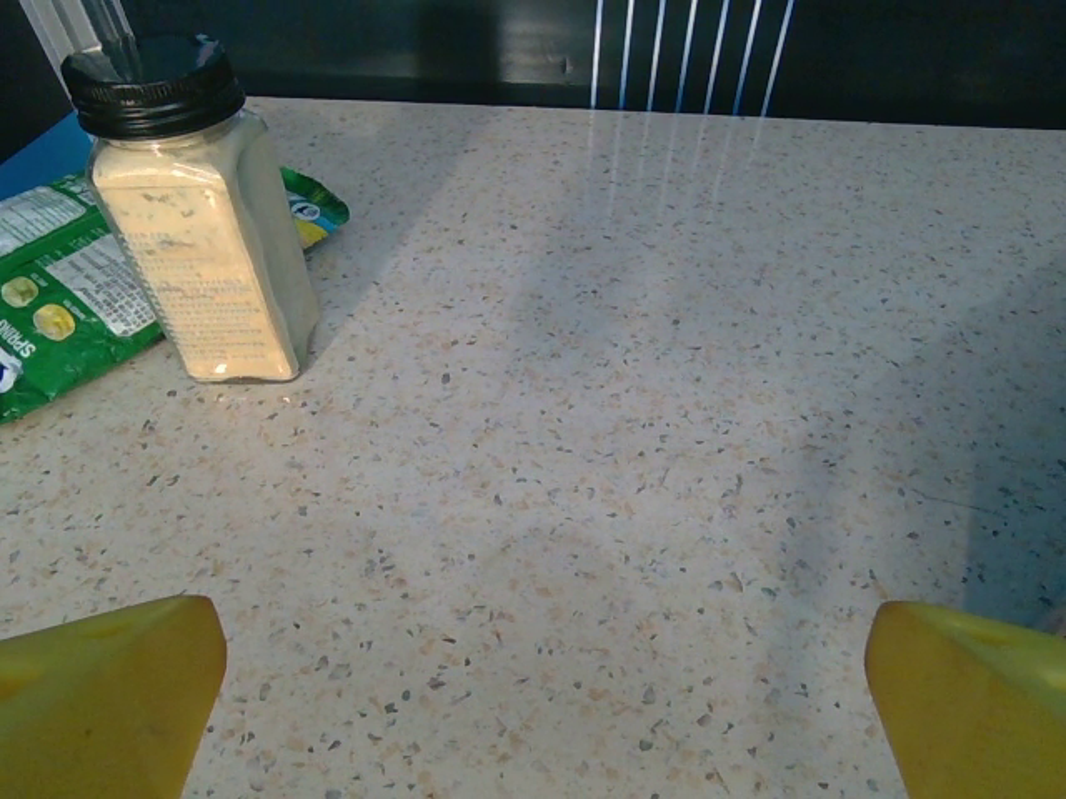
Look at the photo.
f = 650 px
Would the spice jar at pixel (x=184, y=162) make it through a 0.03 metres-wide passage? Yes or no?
no
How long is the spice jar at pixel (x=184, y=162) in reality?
~0.107 metres
